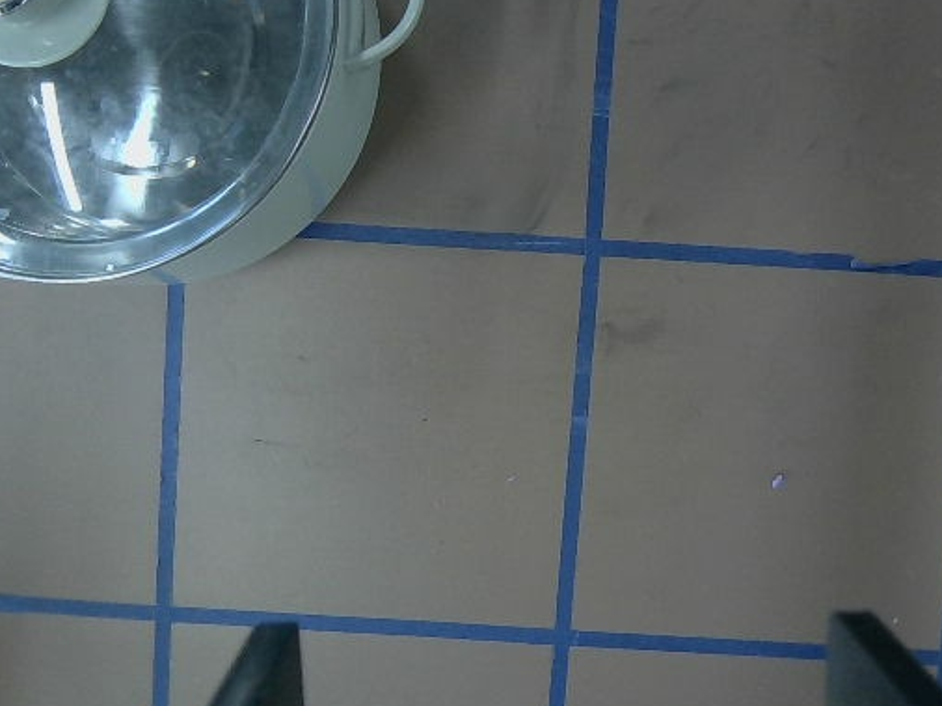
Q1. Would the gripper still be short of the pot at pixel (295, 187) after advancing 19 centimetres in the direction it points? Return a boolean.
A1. True

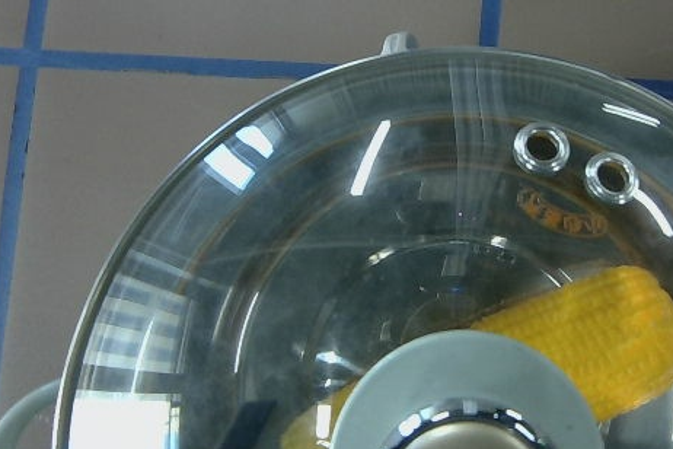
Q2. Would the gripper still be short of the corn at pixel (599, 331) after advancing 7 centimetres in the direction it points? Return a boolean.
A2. True

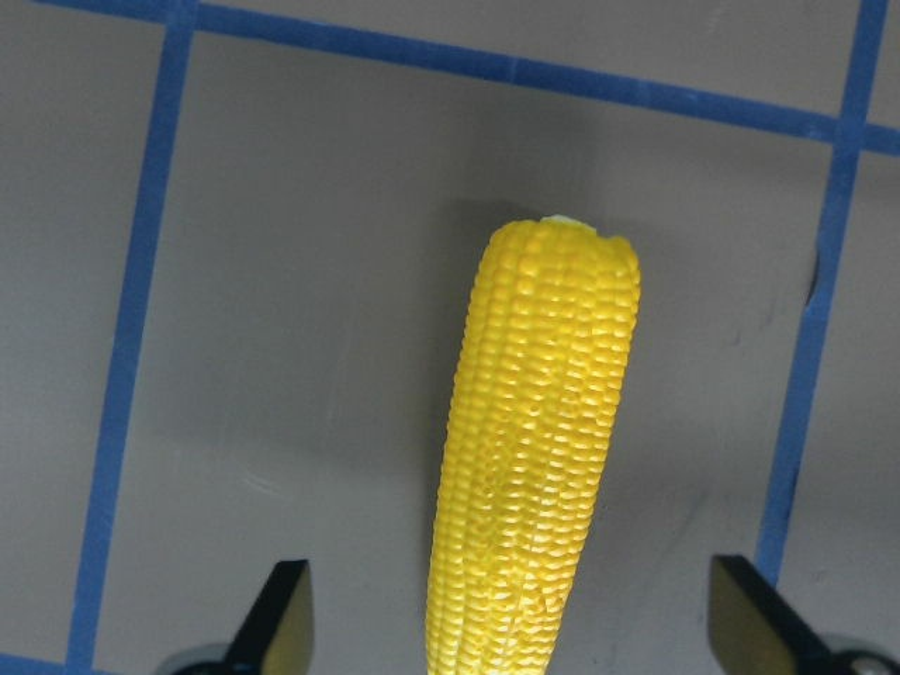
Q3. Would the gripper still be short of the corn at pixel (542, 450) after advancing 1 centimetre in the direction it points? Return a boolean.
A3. True

